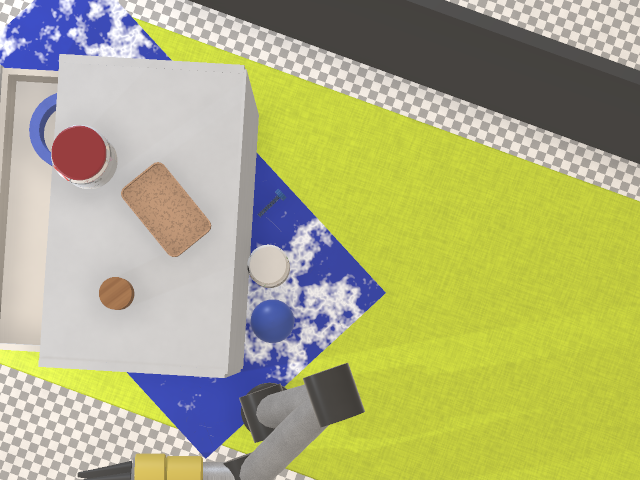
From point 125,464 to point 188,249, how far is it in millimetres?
555

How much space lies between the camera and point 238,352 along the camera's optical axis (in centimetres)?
293.6

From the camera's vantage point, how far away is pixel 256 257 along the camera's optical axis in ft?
10.01

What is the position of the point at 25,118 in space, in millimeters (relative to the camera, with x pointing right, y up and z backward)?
(-391, 161, -2741)

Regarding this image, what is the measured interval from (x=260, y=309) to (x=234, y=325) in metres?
0.36

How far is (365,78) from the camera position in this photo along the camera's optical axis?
3.90m

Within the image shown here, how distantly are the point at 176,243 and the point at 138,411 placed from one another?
59.2 cm

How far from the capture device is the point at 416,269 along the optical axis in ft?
10.38

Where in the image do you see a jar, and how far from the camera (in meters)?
[84, 157], 2.510 meters

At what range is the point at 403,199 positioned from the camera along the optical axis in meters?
3.17

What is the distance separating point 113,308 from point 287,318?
556mm

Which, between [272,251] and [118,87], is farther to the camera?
[272,251]

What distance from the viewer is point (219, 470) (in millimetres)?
3044

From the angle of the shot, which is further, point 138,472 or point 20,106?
point 138,472

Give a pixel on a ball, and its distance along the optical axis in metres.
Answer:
(272, 321), 3.091 metres

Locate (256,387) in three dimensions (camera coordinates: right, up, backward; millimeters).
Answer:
(-96, -223, -3120)

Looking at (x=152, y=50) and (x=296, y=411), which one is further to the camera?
(x=152, y=50)

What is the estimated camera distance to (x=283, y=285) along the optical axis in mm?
3161

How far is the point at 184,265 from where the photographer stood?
2.63m
